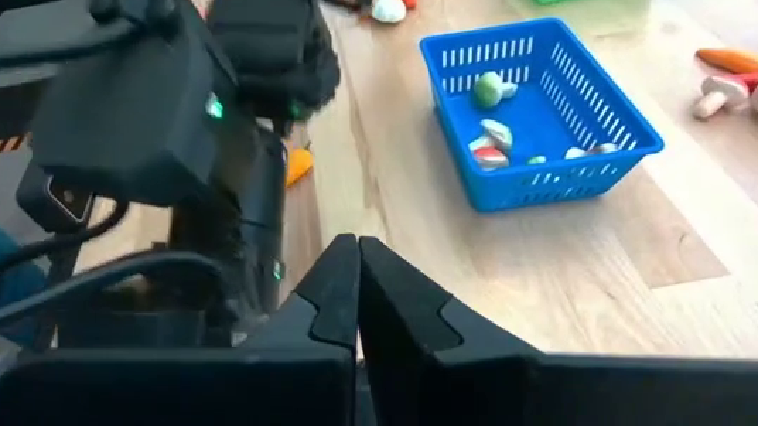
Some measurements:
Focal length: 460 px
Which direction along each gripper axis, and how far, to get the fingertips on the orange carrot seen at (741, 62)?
The fingertips need to go 33.1 centimetres to the right, 1.1 centimetres up and 28.2 centimetres forward.
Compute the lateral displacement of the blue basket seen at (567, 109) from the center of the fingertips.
About 18.1 centimetres to the right.
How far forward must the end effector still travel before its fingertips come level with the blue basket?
Around 25.2 centimetres forward.
